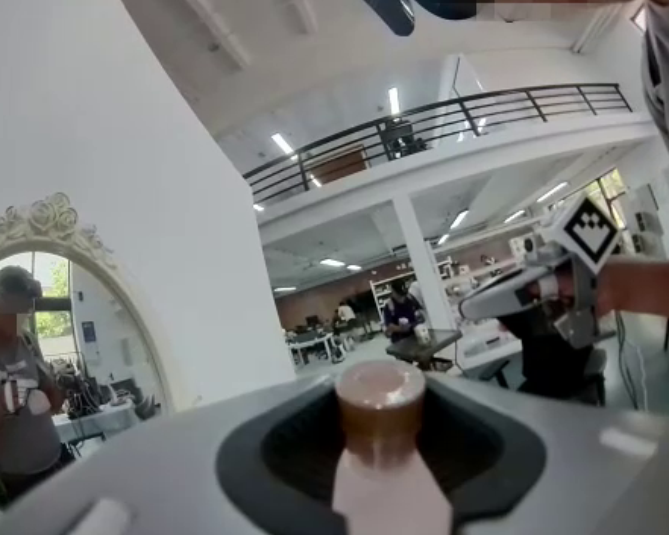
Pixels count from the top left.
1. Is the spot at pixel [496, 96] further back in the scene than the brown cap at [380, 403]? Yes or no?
Yes
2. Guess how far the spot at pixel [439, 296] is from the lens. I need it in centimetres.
274.6 centimetres or so.
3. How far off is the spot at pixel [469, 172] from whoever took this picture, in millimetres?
Approximately 2657 millimetres.
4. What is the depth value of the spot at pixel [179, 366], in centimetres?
It's roughly 55.2 centimetres from the lens.
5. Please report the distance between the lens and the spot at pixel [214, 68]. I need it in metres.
It's about 2.735 metres away.
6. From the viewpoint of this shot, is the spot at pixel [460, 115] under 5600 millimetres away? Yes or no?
Yes
